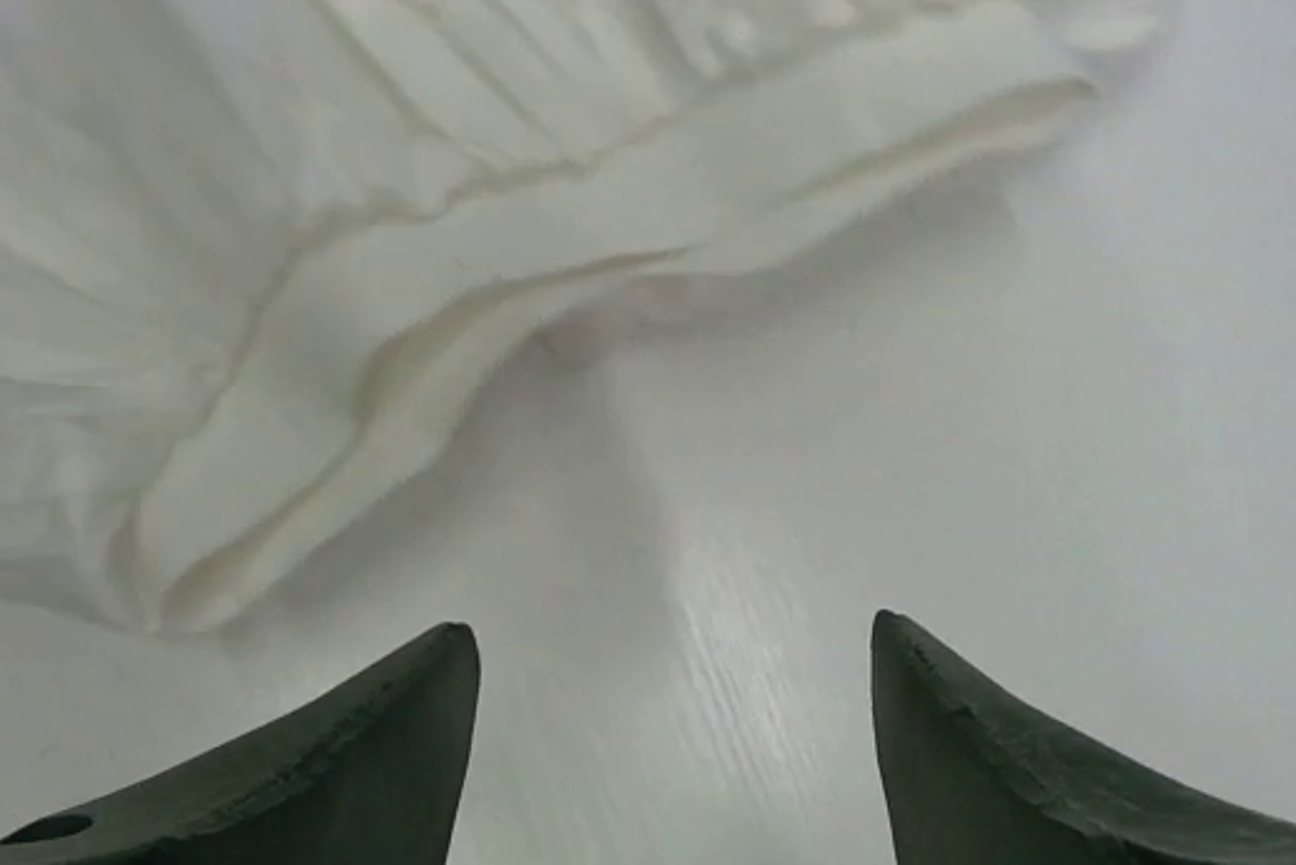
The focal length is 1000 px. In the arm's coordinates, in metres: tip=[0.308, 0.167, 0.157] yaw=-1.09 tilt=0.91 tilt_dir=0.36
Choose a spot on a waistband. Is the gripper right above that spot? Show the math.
Waistband: at (530, 282)
Going straight down, the gripper lands at: (619, 593)
Error right in the image ≈ -0.024 m
Error up in the image ≈ 0.086 m
Image right, in the arm's axes = (cos(yaw), sin(yaw)) = (cos(-1.09), sin(-1.09)) = (0.462, -0.887)
Image up, in the arm's axes = (-sin(yaw), cos(yaw)) = (0.887, 0.462)
Move = error right × image right + error up × image up = -0.024 × (0.462, -0.887) + 0.086 × (0.887, 0.462) = (0.065, 0.061) m
Target = tip + move = (0.308, 0.167) + (0.065, 0.061) = (0.373, 0.228) m
Length of the move = √(0.065² + 0.061²) = 0.089 m
Lined up (within 0.02 m)? 0.089 ≥ 0.02, so no
